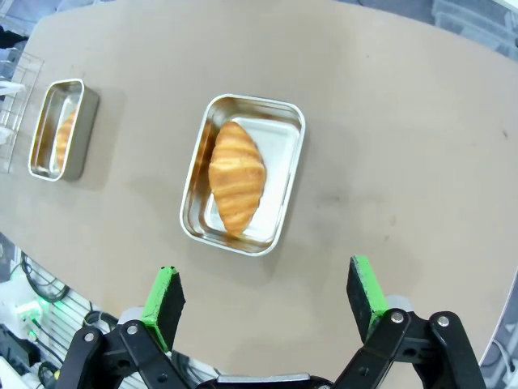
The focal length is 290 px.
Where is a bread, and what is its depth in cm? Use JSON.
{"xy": [236, 168], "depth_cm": 34.9}
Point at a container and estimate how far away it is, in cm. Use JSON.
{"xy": [67, 96], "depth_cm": 48.2}
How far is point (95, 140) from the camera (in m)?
0.463
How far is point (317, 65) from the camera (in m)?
0.380
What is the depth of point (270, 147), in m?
0.386
